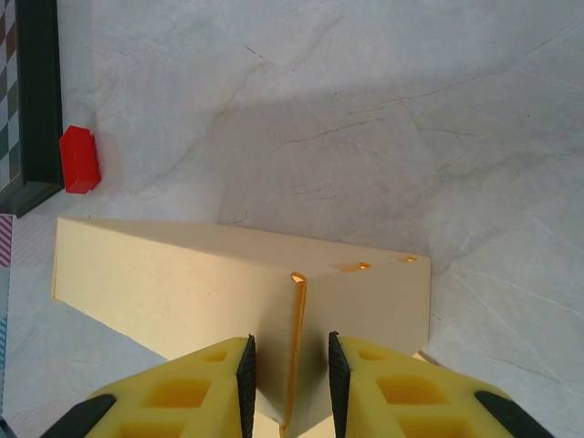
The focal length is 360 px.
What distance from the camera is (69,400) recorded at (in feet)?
1.33

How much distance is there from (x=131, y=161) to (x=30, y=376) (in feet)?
1.22

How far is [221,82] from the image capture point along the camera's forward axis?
0.848 feet

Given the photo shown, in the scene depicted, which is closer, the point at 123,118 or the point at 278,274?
the point at 278,274

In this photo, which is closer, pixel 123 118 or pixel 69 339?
pixel 123 118

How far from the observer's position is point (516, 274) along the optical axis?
0.14 metres

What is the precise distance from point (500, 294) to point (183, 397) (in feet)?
0.43

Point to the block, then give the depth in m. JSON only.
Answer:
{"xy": [79, 160], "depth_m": 0.362}

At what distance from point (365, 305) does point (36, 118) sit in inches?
18.70

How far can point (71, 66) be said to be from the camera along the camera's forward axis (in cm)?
43.0

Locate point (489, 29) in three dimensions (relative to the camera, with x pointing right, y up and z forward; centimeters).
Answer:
(8.6, 8.1, 15.1)

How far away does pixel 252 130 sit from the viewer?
237 mm

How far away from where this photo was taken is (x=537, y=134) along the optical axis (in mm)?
140

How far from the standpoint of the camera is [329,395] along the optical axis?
98 mm

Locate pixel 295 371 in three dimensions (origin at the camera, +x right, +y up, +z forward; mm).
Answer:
(2, -36, 86)

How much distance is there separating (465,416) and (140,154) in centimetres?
32.7

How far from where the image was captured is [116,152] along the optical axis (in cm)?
35.3

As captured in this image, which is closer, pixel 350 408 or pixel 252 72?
pixel 350 408
